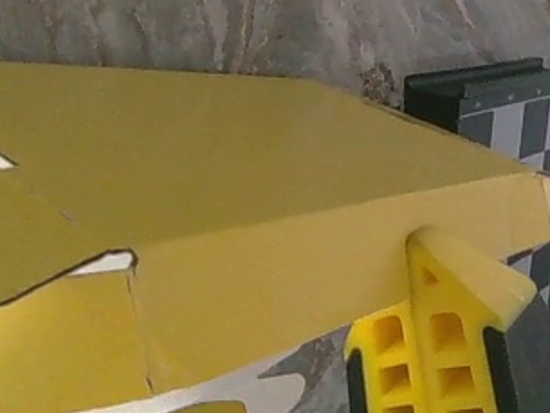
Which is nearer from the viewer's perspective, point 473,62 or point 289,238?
point 289,238

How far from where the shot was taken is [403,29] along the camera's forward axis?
40.6 cm

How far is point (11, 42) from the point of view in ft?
0.853

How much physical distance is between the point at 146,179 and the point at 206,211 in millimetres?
23

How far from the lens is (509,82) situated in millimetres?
426

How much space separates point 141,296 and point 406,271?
3.20 inches

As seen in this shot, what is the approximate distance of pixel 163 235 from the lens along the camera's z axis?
0.152m

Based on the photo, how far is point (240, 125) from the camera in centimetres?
24.2

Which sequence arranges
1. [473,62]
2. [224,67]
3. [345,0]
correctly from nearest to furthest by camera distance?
[224,67] < [345,0] < [473,62]

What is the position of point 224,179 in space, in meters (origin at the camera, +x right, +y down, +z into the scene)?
(-0.013, -0.007, 0.190)

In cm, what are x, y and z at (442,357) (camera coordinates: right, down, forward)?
(4.5, 4.0, 18.7)

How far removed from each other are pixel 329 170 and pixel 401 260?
0.035 meters

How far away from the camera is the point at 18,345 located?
0.144 meters

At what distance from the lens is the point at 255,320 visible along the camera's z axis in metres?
0.163

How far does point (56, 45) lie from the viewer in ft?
0.890

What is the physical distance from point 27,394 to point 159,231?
3.9cm

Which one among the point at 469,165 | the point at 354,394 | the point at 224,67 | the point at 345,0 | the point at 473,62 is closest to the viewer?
the point at 354,394

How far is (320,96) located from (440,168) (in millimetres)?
94

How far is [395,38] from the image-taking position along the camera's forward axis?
404 mm

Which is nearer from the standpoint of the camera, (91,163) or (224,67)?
(91,163)

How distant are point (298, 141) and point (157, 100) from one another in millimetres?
53

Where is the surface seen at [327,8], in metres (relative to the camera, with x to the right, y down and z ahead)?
(0.027, -0.102, 0.359)

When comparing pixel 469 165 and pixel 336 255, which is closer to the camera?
pixel 336 255
